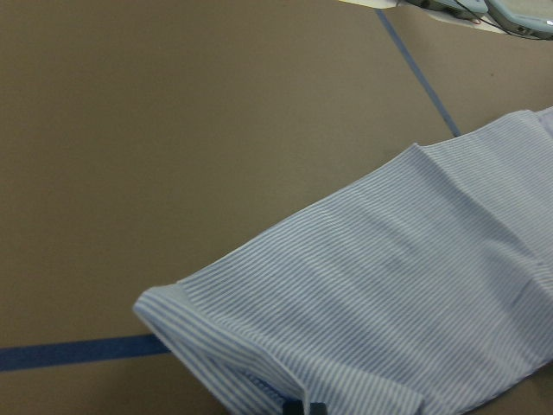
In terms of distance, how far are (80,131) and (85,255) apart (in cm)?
9.1

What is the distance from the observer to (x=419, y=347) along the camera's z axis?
0.224 metres

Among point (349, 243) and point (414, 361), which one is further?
point (349, 243)

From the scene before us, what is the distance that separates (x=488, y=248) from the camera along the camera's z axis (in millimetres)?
289

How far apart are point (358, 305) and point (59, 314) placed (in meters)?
0.153

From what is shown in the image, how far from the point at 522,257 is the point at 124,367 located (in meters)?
0.275

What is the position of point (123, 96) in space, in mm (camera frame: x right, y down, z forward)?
(-108, -80, 283)

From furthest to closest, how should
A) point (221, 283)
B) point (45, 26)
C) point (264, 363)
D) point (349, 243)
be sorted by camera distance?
point (45, 26) → point (349, 243) → point (221, 283) → point (264, 363)

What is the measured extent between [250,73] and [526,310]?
0.893 ft

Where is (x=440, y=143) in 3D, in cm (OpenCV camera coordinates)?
(14.3, -5.8, 35.1)

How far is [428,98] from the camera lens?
0.395m

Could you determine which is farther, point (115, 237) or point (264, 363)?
point (115, 237)

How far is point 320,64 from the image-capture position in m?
0.379

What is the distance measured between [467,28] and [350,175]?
1.238 ft

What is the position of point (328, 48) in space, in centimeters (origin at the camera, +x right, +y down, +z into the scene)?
(5.2, -16.1, 40.2)

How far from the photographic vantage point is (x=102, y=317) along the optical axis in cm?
19.0

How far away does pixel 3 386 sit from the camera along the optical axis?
0.533 feet

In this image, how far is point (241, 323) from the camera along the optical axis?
202 millimetres

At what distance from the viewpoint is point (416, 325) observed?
0.764ft

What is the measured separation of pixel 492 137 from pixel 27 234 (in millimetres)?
383

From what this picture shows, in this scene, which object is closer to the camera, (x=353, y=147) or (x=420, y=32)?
(x=353, y=147)

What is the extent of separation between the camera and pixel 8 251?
0.196 metres

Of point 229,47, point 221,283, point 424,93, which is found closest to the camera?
point 221,283
